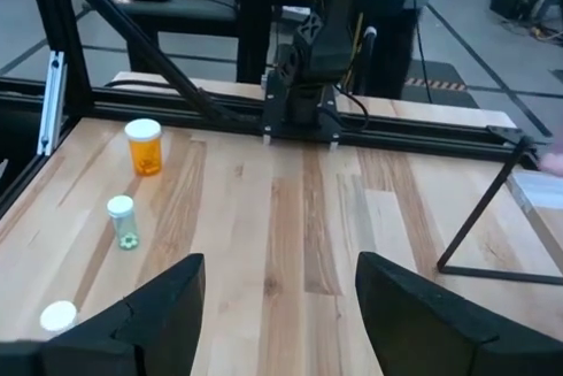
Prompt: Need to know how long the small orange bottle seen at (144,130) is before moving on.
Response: The overall length of the small orange bottle seen at (144,130) works out to 7.6 cm.

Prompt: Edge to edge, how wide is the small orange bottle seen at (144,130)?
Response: The span of the small orange bottle seen at (144,130) from edge to edge is 3.9 cm.

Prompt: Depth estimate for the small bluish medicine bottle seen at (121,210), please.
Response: In camera coordinates, the small bluish medicine bottle seen at (121,210) has a depth of 38.3 cm.

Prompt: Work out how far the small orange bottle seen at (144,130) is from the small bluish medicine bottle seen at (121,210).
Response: The real-world distance between the small orange bottle seen at (144,130) and the small bluish medicine bottle seen at (121,210) is approximately 14.5 cm.

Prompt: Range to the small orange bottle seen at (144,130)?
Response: From the viewpoint of this photo, the small orange bottle seen at (144,130) is 48.5 cm away.

